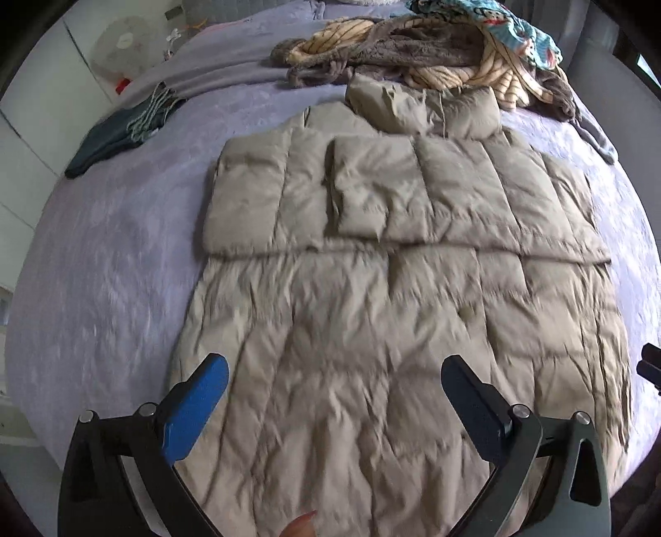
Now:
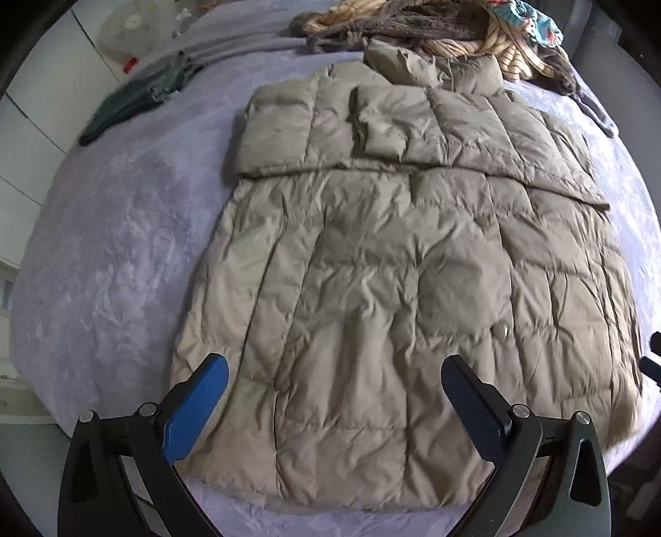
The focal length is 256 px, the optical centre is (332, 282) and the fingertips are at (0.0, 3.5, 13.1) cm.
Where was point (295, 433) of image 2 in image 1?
[271, 516]
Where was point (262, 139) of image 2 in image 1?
[230, 211]
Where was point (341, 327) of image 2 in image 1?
[309, 433]
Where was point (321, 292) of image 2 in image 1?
[290, 397]
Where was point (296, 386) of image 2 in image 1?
[269, 479]
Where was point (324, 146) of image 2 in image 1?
[294, 224]
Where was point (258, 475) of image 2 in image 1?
out of view
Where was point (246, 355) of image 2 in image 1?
[224, 448]
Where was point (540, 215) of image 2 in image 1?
[533, 293]
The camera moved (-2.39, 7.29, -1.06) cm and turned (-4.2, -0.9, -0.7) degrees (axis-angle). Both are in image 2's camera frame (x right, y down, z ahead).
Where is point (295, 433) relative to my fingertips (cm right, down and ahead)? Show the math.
In image 1: (271, 516)
Lens distortion: too large to triangulate
Estimated depth ≈ 17.1 cm
Right of the camera ≈ -2.8 cm
Down from the camera ≈ 11.7 cm
From the fingertips = (right, down, depth) - fingertips = (-2.8, 11.7, 17.1) - (0.0, 3.5, 13.1) = (-2.8, 8.2, 4.0) cm
Between the fingers? no
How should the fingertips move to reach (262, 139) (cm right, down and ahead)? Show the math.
In image 1: (230, 211)
Lens distortion: too large to triangulate
Estimated depth ≈ 26.5 cm
Right of the camera ≈ -8.3 cm
Down from the camera ≈ -17.2 cm
From the fingertips = (right, down, depth) - fingertips = (-8.3, -17.2, 26.5) - (0.0, 3.5, 13.1) = (-8.3, -20.7, 13.4) cm
Between the fingers? no
